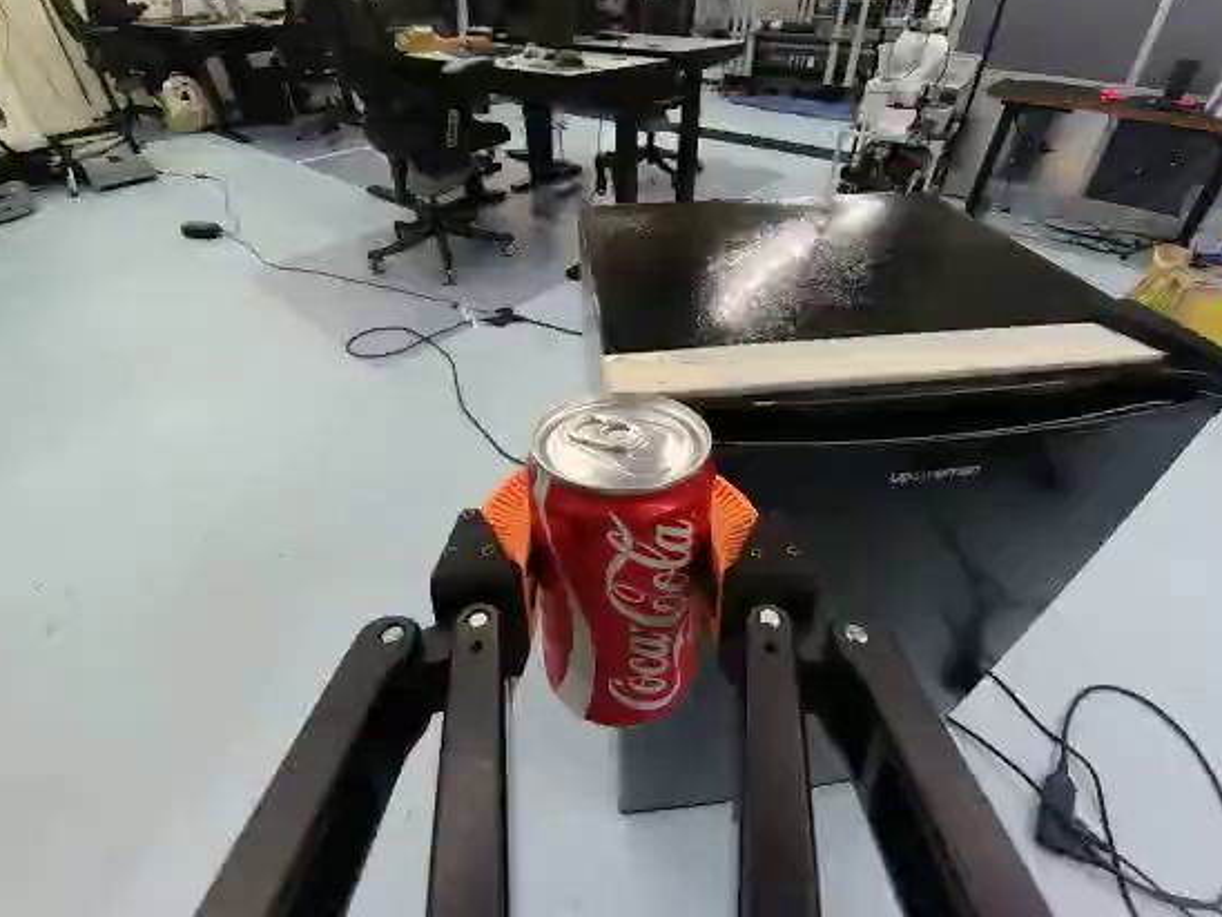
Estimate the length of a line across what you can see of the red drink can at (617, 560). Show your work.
Actual size ≈ 4.7 cm
Endpoints: (542, 560), (701, 560)
Size in the image = 701 − 542 = 159 px
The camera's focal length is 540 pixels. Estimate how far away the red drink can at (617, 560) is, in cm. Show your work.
Depth = focal length × actual size ÷ size in the image = 540 × 4.7 ÷ 159 = 16.0 cm
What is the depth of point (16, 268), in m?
2.31
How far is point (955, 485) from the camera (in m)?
0.40
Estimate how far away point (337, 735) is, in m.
0.10
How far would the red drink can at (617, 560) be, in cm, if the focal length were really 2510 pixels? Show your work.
Depth = focal length × actual size ÷ size in the image = 2510 × 4.7 ÷ 159 = 74.2 cm
